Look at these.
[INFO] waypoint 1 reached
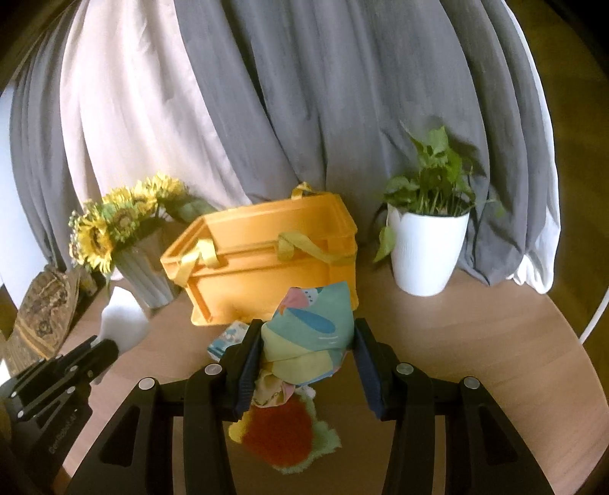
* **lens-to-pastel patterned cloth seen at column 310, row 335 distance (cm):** 10
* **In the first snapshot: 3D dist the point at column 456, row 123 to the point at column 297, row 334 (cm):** 41
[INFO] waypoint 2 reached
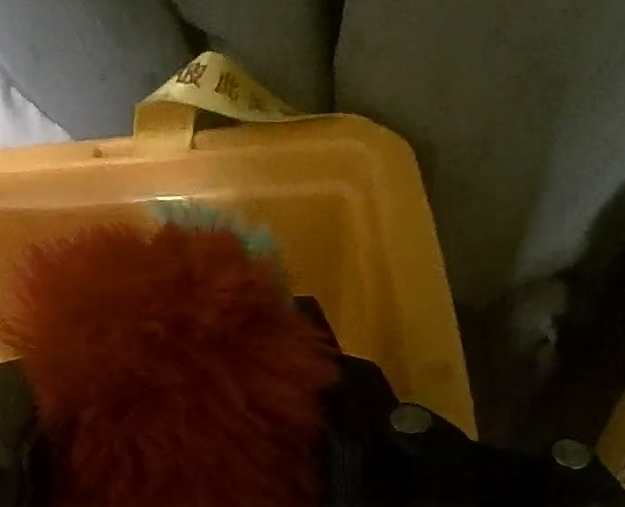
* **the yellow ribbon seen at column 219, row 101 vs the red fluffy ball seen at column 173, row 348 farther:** yellow ribbon
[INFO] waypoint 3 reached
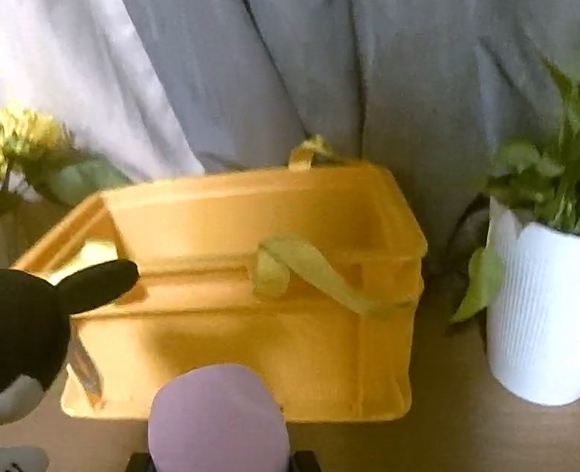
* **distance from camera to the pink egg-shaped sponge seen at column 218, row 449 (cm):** 9
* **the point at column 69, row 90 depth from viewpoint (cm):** 42
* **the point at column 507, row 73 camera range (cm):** 41
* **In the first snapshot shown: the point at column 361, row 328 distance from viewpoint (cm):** 10
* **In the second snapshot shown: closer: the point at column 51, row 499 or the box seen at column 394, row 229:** point at column 51, row 499
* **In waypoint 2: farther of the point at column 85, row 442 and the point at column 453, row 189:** point at column 453, row 189
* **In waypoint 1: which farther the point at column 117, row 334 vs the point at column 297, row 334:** point at column 117, row 334
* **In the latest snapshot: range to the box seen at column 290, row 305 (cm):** 28
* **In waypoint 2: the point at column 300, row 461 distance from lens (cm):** 9
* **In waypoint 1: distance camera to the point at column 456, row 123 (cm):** 28
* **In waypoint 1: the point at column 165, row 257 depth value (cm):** 31
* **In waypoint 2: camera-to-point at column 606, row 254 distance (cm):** 26
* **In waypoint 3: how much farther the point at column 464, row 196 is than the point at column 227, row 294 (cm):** 14
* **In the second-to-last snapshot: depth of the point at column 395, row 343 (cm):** 14
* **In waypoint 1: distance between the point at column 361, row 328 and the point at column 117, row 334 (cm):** 17
